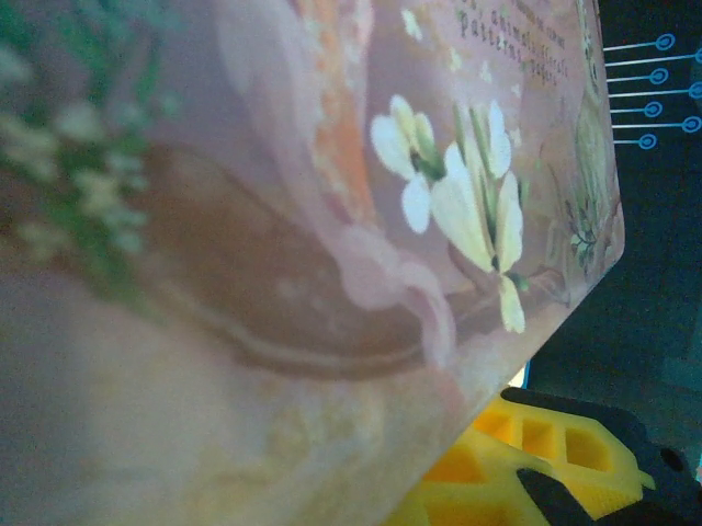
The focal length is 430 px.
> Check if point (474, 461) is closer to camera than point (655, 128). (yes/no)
Yes
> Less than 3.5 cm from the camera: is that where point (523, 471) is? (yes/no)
No
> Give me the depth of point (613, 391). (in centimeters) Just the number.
56.0
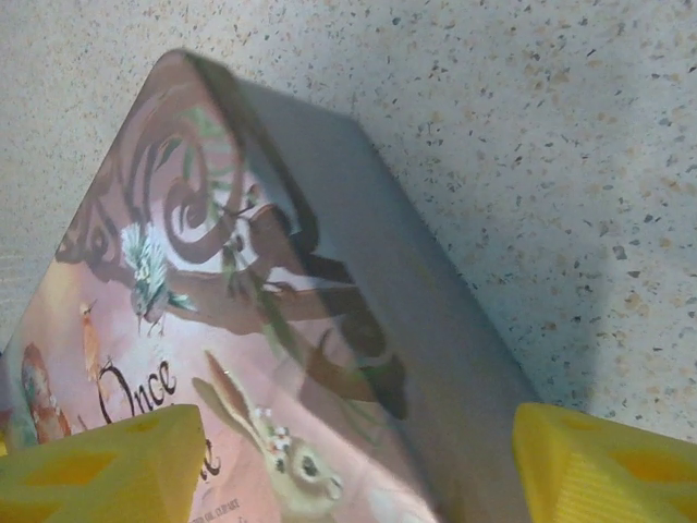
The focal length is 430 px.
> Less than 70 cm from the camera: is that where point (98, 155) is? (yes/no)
Yes
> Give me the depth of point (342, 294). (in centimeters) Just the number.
10.3
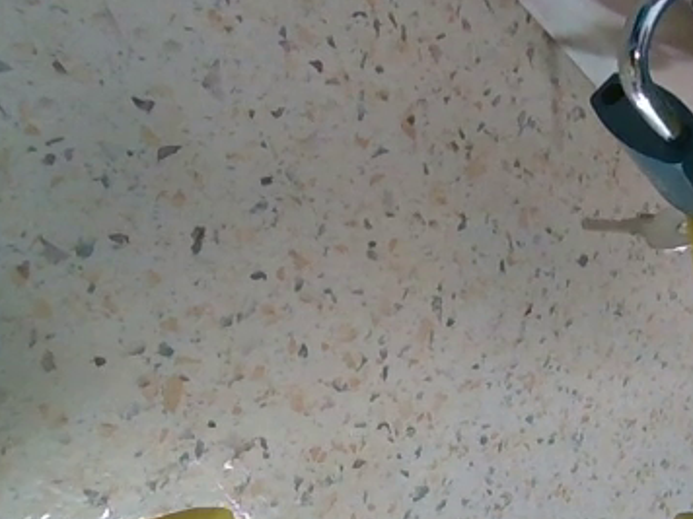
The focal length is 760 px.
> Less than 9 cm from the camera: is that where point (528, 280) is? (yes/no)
No
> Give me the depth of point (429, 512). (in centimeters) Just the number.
16.4
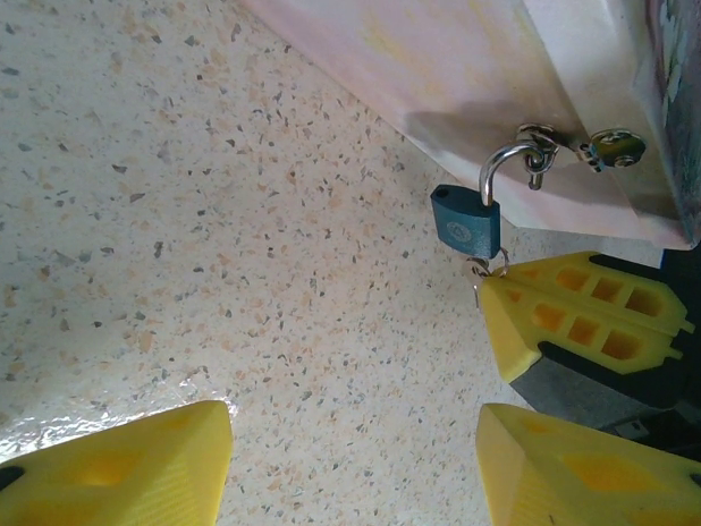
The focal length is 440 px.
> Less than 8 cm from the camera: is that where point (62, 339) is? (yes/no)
No
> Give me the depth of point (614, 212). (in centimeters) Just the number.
16.7
